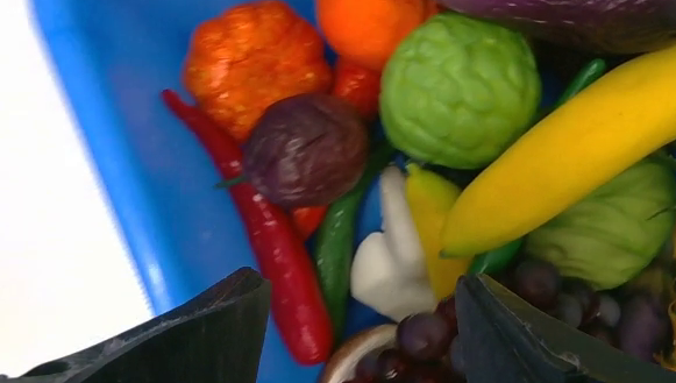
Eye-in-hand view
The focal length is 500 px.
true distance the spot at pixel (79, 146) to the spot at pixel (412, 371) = 25.4 centimeters
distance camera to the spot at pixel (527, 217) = 19.6 centimeters
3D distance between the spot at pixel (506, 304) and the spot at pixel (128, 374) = 7.5 centimeters
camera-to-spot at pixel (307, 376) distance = 27.8 centimeters
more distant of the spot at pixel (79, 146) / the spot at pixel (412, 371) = the spot at pixel (79, 146)
